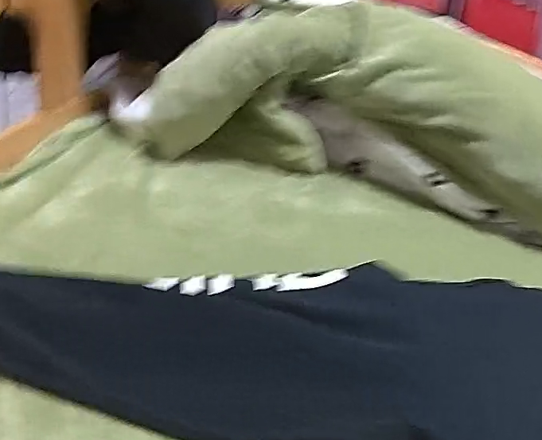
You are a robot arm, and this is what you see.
Could you estimate how far pixel x=196, y=398 is from the camera? Measure in m. 0.31 m
Depth to pixel x=492, y=223, please. Measure in m. 0.68 m
Need to know the nearer one: pixel x=458, y=214 or pixel x=20, y=163. pixel x=20, y=163
Estimate how far pixel x=196, y=398 lies from pixel x=492, y=223 in the physical scene. Measure in m. 0.54 m
What's the depth to pixel x=425, y=347? Measure in m. 0.39 m
Does the gap between the lens and pixel x=484, y=41 exceed 1 m? Write 1 for yes and 0 for no. 0
Depth reading at pixel x=177, y=194? Measure in m. 0.59 m
